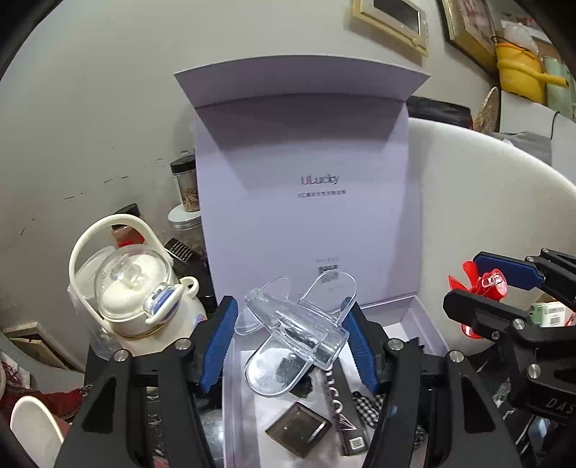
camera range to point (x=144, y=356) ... 7 cm.
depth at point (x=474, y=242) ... 16 cm.
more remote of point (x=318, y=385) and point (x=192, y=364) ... Point (x=318, y=385).
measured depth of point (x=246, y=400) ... 19 cm.
